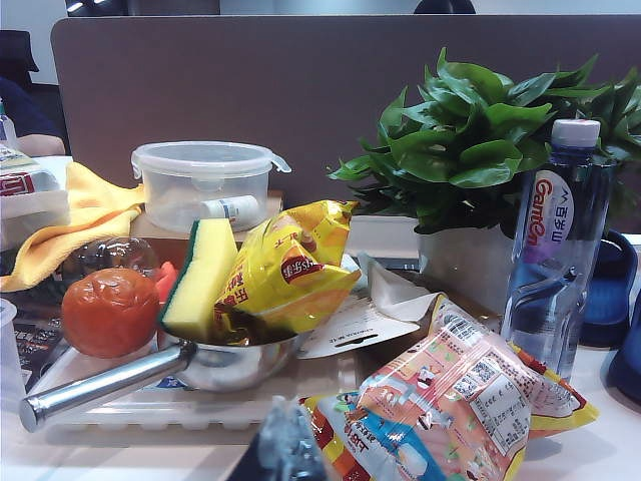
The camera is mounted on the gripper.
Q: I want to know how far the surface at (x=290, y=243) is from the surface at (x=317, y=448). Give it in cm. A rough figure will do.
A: approx 14cm
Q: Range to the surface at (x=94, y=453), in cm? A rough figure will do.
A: That's 34cm.
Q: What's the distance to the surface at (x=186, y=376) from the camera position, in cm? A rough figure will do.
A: Roughly 32cm.
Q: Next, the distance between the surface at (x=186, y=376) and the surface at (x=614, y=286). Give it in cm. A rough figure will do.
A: Best guess: 51cm.
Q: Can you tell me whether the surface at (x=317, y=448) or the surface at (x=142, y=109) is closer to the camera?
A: I'd say the surface at (x=317, y=448).
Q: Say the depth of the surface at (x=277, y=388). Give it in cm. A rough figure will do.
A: Around 36cm.
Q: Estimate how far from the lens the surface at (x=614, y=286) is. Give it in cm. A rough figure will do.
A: That's 56cm.
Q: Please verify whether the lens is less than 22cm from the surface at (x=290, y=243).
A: no
